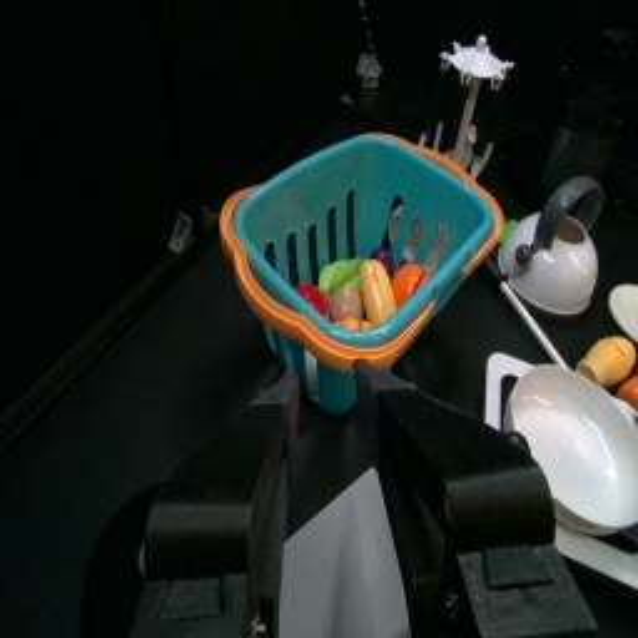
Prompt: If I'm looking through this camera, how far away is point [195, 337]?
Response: Estimated at 45.9 cm.

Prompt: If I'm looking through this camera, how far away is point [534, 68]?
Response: Estimated at 72.6 cm.

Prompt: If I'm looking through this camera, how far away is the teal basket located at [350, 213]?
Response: Estimated at 48.4 cm.

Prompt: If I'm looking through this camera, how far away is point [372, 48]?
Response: Estimated at 86.1 cm.

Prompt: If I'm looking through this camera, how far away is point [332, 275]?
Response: Estimated at 45.9 cm.

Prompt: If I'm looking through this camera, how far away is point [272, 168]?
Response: Estimated at 65.5 cm.

